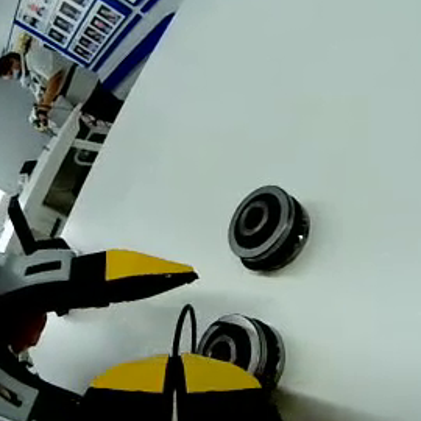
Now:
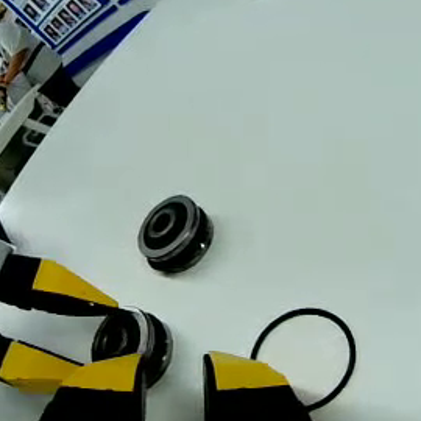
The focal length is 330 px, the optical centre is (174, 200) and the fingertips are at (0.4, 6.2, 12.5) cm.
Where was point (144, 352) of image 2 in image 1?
[258, 361]
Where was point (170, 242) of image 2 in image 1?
[267, 238]
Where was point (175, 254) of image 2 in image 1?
[274, 251]
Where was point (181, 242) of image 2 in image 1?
[279, 236]
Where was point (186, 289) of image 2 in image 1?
[291, 286]
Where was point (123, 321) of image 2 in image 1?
[230, 331]
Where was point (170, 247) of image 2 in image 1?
[268, 243]
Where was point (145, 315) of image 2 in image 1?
[253, 322]
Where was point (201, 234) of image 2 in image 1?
[299, 225]
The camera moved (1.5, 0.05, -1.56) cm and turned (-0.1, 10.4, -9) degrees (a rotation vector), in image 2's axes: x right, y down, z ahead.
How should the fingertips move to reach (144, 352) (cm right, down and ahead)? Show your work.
Match in image 1: (258, 361)
Lens distortion: too large to triangulate
Depth ≈ 14.0 cm
Right of the camera ≈ -1.4 cm
Down from the camera ≈ 7.0 cm
Offset = (right, down, depth) - fingertips = (-1.4, 7.0, 14.0) - (0.4, 6.2, 12.5) = (-1.8, 0.8, 1.5) cm
Would the fingertips close on that exact spot? maybe
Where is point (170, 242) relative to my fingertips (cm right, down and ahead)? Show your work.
Match in image 1: (267, 238)
Lens distortion: too large to triangulate
Depth ≈ 17.4 cm
Right of the camera = (x - centre x) · depth / focal length = (170 - 174) · 17.4 / 330 = -0.2 cm
Down from the camera = (y - centre y) · depth / focal length = (242 - 200) · 17.4 / 330 = 2.2 cm
Offset = (right, down, depth) - fingertips = (-0.2, 2.2, 17.4) - (0.4, 6.2, 12.5) = (-0.6, -4.0, 4.9) cm
Would the fingertips close on that exact spot? no
